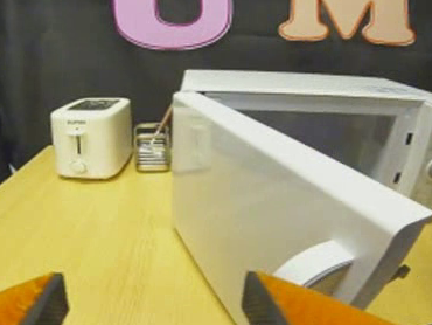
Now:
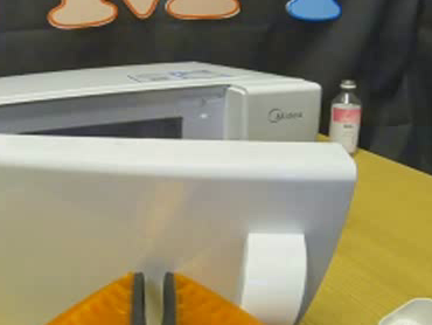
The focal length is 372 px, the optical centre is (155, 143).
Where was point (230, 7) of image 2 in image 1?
[408, 37]
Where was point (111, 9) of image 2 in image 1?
[324, 29]
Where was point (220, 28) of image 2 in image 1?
[399, 53]
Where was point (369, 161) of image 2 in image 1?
out of view
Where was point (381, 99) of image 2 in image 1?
out of view
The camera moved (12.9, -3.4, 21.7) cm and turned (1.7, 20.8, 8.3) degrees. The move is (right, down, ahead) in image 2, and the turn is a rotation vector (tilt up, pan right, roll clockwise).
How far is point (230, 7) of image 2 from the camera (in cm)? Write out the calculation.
Match in image 1: (408, 37)
Lens distortion: too large to triangulate
Estimated depth ≈ 70.1 cm
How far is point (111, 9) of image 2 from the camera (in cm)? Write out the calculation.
Match in image 1: (324, 29)
Lens distortion: too large to triangulate
Estimated depth ≈ 63.8 cm
